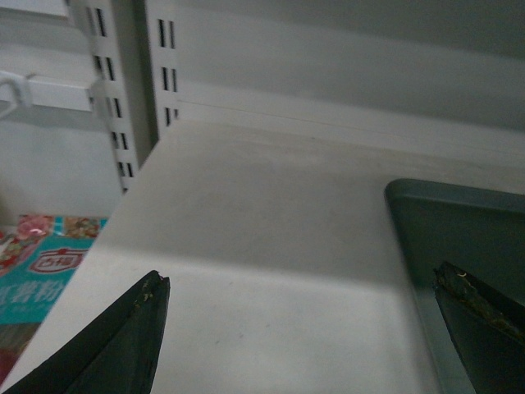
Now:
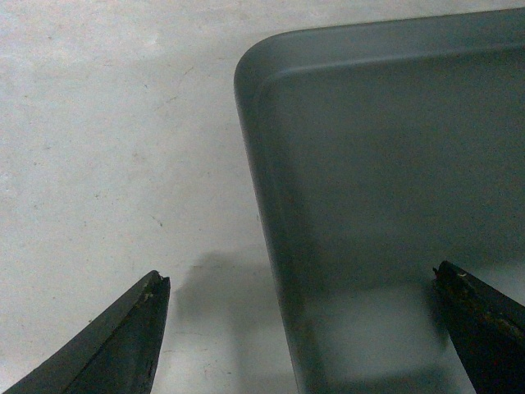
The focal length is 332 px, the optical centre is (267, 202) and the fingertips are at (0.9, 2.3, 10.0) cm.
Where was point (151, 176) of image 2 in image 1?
[339, 222]
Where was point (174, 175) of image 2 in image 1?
[349, 224]
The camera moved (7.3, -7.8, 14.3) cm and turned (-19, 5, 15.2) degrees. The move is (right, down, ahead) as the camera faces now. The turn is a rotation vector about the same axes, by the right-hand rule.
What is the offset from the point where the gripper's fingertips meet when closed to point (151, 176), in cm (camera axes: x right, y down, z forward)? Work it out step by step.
In image 1: (339, 222)
Lens distortion: small
With the camera's turn undone = (339, 222) rotated by (19, -5, -15.2) degrees = (300, 95)
Parallax in x = 300 - 151 = 149 px
Pixels from centre = 300 - 267 = 33 px
Depth = (focal length * move right - pixels from centre * move ahead) / parallax = (332 * 7.3 - 33 * 14.3) / 149 = (2423.6 - 471.9) / 149 = 1951.7 / 149 = 13.1 cm
Right of the camera = (x - centre x) * depth / focal length = (151 - 267) * 13.1 / 332 = -4.6 cm
Down from the camera = (y - centre y) * depth / focal length = (176 - 202) * 13.1 / 332 = -1.0 cm
Offset = (right, down, depth) - fingertips = (-4.6, -1.0, 13.1) - (0.9, 2.3, 10.0) = (-5.5, -3.3, 3.1) cm
If I closed now, would that point be between the fingertips? no
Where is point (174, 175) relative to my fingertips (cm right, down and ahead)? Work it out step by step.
In image 1: (349, 224)
Lens distortion: small
With the camera's turn undone = (349, 224) rotated by (19, -5, -15.2) degrees = (310, 94)
Parallax in x = 310 - 174 = 136 px
Pixels from centre = 310 - 267 = 43 px
Depth = (focal length * move right - pixels from centre * move ahead) / parallax = (332 * 7.3 - 43 * 14.3) / 136 = (2423.6 - 614.9) / 136 = 1808.7 / 136 = 13.3 cm
Right of the camera = (x - centre x) * depth / focal length = (174 - 267) * 13.3 / 332 = -3.7 cm
Down from the camera = (y - centre y) * depth / focal length = (175 - 202) * 13.3 / 332 = -1.1 cm
Offset = (right, down, depth) - fingertips = (-3.7, -1.1, 13.3) - (0.9, 2.3, 10.0) = (-4.6, -3.4, 3.3) cm
If I closed now, would that point be between the fingertips? no
